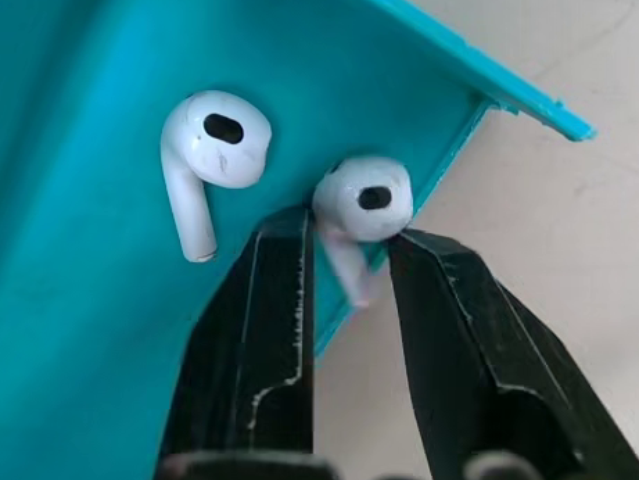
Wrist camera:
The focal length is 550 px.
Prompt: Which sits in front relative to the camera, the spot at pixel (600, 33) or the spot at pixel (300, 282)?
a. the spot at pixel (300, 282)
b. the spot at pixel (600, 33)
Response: a. the spot at pixel (300, 282)

